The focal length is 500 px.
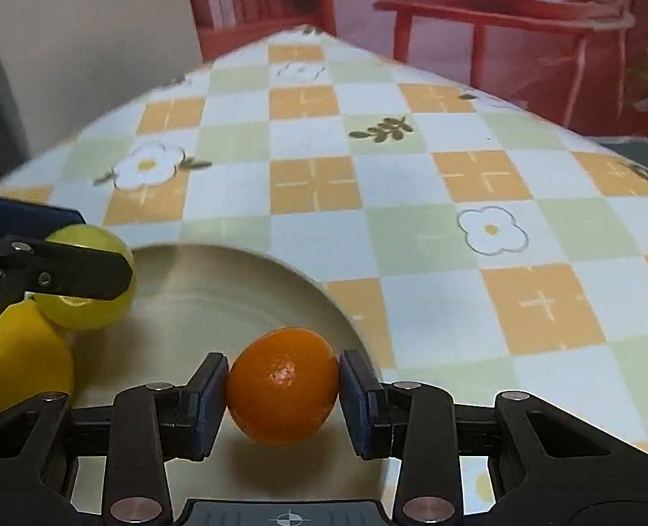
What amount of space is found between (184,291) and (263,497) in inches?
4.31

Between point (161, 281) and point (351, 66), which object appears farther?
point (351, 66)

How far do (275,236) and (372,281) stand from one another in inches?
2.54

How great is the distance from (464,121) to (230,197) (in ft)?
0.620

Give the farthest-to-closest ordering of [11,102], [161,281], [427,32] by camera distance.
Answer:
[11,102] > [427,32] > [161,281]

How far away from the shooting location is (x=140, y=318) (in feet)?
0.768

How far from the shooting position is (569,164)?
0.322m

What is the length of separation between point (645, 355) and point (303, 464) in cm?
17.6

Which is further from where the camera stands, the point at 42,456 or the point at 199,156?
the point at 199,156

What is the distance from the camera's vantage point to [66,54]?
98.7cm

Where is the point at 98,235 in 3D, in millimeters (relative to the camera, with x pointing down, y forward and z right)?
(-11, 185, -90)

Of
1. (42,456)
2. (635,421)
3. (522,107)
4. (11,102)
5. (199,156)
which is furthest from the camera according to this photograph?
(11,102)

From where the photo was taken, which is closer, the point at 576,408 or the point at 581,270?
the point at 576,408

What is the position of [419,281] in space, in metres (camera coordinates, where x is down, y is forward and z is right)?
(0.010, 0.255, 0.050)

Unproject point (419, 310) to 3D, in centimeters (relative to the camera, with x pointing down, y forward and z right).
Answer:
(2.4, 24.3, 4.7)

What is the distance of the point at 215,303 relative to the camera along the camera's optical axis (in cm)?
23.5

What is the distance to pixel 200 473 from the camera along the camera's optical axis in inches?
7.24

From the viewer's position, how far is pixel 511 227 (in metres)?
0.280

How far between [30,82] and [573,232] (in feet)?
4.057

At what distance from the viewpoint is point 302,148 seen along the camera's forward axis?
0.344m

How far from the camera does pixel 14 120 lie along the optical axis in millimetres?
1098

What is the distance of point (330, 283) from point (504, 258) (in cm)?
9.8

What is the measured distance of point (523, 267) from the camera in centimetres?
25.7
